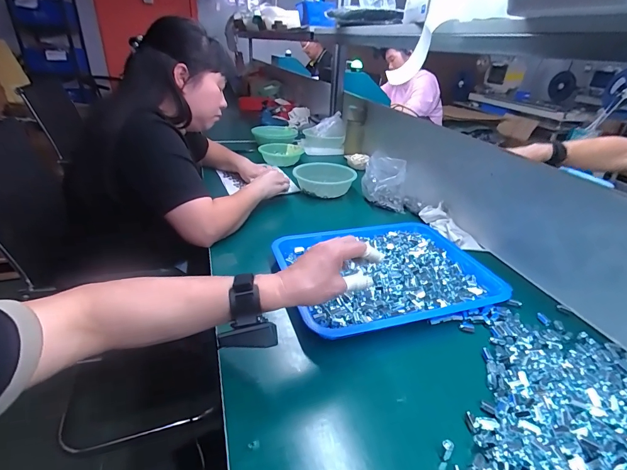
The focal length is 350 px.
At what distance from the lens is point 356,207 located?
1.024m

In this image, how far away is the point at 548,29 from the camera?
50.5 centimetres

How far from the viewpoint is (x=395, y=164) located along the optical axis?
1003 mm

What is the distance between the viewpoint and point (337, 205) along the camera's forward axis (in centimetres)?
104.2

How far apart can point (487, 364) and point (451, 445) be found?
165 mm

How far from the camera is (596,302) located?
23.70 inches

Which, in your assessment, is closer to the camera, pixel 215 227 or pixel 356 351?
pixel 356 351

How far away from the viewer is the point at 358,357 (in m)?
0.522

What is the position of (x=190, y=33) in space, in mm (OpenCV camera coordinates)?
(-309, -508, 888)

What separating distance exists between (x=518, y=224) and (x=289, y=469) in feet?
2.120

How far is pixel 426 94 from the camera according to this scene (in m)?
2.016

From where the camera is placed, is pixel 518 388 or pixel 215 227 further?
pixel 215 227

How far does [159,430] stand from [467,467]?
3.538ft

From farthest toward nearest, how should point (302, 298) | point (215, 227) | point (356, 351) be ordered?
point (215, 227)
point (356, 351)
point (302, 298)

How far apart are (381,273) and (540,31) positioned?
0.449 metres

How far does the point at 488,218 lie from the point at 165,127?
2.506ft

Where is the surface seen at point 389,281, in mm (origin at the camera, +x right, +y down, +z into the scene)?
(140, 85, 646)

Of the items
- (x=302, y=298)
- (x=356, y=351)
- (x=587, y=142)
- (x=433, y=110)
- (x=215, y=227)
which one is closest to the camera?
(x=302, y=298)

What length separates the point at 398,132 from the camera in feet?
3.928

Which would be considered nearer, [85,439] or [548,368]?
[548,368]

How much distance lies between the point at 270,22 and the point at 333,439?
2419 mm

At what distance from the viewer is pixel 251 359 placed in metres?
0.497

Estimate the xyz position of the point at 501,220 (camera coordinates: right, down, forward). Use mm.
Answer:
(416, -33, 778)
